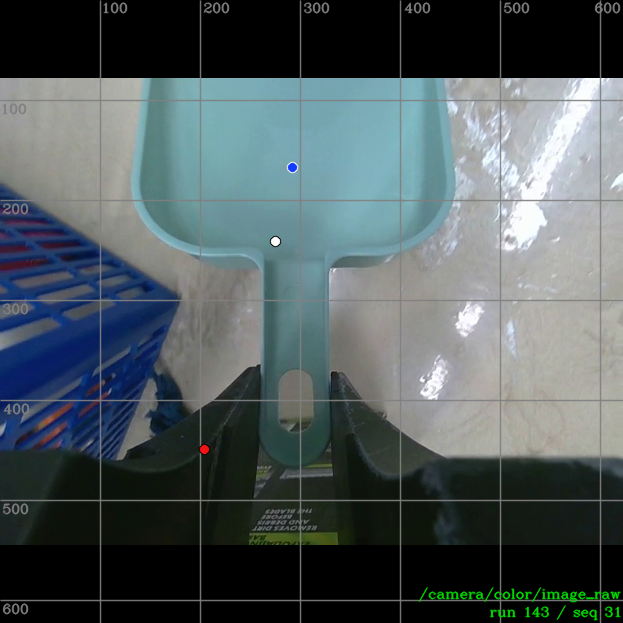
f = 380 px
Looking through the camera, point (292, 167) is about 183 millimeters away.
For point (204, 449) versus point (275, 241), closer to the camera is point (204, 449).
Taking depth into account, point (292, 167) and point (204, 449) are 147 millimeters apart.
